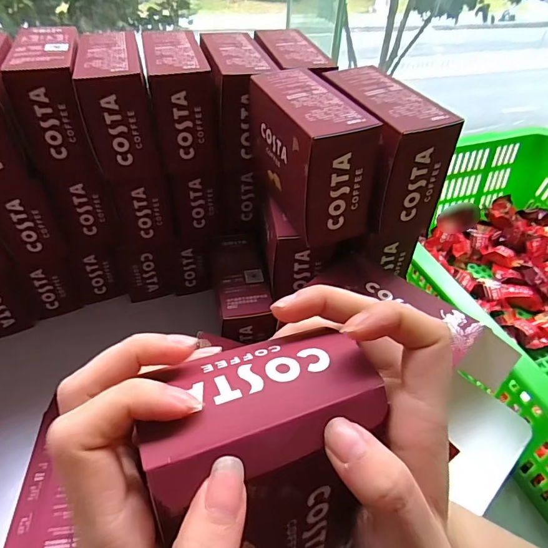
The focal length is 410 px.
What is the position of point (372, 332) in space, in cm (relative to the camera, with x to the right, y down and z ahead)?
(3.7, 2.2, 15.3)

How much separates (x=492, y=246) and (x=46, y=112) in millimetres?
575

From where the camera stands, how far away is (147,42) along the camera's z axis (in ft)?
1.258

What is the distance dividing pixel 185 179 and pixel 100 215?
0.326 feet

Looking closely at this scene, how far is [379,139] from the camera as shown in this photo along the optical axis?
0.900ft

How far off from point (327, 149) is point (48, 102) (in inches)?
9.56

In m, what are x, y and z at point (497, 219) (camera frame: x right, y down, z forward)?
(0.334, -0.081, 0.606)

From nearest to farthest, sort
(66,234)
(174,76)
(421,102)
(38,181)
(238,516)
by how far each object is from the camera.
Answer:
1. (238,516)
2. (421,102)
3. (174,76)
4. (38,181)
5. (66,234)

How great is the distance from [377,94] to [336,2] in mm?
697

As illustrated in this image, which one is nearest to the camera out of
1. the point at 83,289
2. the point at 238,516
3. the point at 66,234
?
the point at 238,516

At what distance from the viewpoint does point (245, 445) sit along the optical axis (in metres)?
0.137

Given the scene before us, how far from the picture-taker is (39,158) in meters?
0.365

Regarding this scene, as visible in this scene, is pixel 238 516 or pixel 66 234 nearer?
pixel 238 516

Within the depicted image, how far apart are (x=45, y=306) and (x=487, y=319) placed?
45.5cm

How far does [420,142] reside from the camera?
10.84 inches

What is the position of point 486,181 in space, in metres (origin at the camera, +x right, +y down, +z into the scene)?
(0.332, -0.144, 0.634)

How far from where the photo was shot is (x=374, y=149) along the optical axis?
27.6 centimetres

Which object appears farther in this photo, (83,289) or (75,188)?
(83,289)

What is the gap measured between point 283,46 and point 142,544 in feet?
1.333

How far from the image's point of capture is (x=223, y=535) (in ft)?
0.397

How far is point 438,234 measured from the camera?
1.922 feet

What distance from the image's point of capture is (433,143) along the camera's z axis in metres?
0.279

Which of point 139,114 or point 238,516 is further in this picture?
point 139,114
